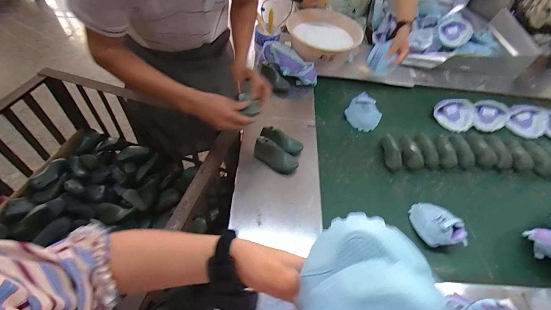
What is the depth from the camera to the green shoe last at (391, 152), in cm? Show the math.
Opposite edges: (387, 133), (396, 171)
Real span across the line of sight ≈ 13.0 cm
Span in the image = √((396 - 387)² + (171 - 133)²) = 39 px
Focal length ≈ 270 px
Distance = focal length · real span / span in the image = 270 · 13.0 / 39 = 90.0 cm
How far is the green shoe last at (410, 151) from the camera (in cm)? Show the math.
Opposite edges: (405, 136), (412, 170)
Real span across the line of sight ≈ 11.7 cm
Span in the image = √((412 - 405)² + (170 - 136)²) = 35 px
Distance = focal length · real span / span in the image = 270 · 11.7 / 35 = 90.3 cm
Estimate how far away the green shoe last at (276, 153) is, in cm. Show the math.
Opposite edges: (255, 142), (295, 170)
Real span across the line of sight ≈ 14.5 cm
Span in the image = √((295 - 255)² + (170 - 142)²) = 49 px
Distance = focal length · real span / span in the image = 270 · 14.5 / 49 = 79.9 cm
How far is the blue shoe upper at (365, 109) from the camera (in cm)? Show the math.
Opposite edges: (350, 102), (377, 125)
Real span across the line of sight ≈ 12.9 cm
Span in the image = √((377 - 350)² + (125 - 102)²) = 35 px
Distance = focal length · real span / span in the image = 270 · 12.9 / 35 = 99.5 cm
